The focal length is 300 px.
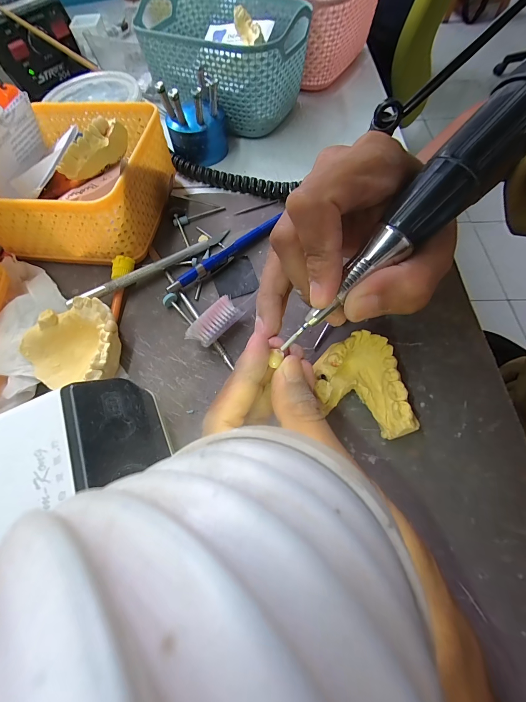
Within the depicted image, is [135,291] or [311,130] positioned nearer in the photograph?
[135,291]

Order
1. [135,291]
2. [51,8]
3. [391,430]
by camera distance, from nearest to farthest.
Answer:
[391,430], [135,291], [51,8]

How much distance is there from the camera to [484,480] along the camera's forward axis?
0.588 feet

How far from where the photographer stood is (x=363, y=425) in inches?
7.43

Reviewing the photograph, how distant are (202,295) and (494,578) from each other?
22.8 centimetres

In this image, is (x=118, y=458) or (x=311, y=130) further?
(x=311, y=130)

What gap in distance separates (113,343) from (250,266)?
0.12 m

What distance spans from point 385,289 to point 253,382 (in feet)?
0.22

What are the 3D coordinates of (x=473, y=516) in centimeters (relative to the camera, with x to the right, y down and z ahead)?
(10.9, 8.5, 17.2)

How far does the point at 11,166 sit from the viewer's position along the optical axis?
0.22m

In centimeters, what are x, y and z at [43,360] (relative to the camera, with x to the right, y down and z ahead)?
(-14.7, 0.5, 19.2)

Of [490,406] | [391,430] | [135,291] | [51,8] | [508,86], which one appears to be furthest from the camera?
[51,8]

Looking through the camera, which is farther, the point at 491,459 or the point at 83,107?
the point at 83,107

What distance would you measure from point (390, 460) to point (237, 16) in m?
0.43

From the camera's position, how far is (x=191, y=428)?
0.611 feet

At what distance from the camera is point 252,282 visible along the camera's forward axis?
22.6 centimetres

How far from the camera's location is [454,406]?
194mm

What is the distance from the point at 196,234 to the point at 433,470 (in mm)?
239

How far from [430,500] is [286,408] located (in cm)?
10.5

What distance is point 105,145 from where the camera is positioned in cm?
20.7

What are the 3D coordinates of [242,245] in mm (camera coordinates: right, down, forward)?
(-18, -87, 233)

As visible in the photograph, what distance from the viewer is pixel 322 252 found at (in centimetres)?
11.8

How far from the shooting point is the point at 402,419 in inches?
6.60
